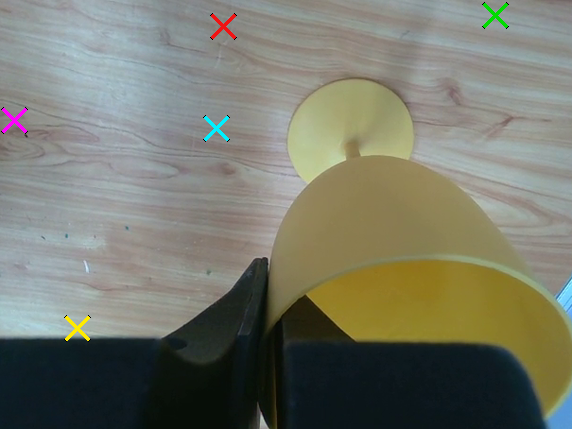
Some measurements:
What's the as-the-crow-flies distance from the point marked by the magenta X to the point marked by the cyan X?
4.8in.
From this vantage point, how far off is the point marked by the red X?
8.3in.
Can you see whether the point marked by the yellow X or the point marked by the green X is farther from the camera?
The point marked by the yellow X.
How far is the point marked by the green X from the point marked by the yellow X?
14.7in.
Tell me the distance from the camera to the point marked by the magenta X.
9.5in.
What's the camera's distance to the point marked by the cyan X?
9.5in.
